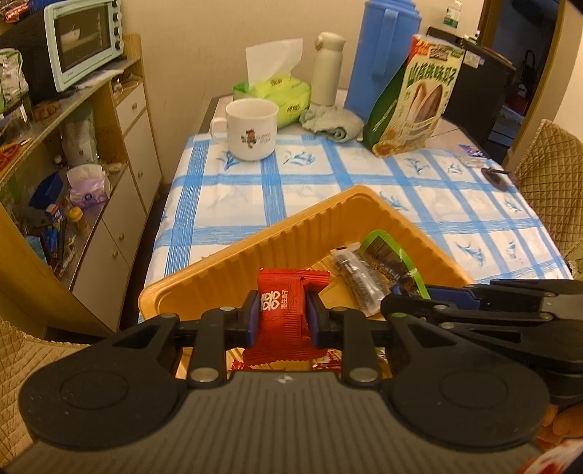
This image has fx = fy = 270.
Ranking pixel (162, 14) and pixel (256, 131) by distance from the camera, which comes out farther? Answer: Of the pair pixel (162, 14) and pixel (256, 131), the one farther out is pixel (162, 14).
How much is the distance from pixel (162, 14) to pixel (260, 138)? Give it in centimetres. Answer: The estimated distance from pixel (260, 138) to pixel (162, 14) is 91.7 cm.
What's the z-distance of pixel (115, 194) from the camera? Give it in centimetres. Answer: The estimated depth of pixel (115, 194) from the camera is 83.2 cm.
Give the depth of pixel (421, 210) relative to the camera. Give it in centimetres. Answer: In camera coordinates, pixel (421, 210) has a depth of 39.7 cm.
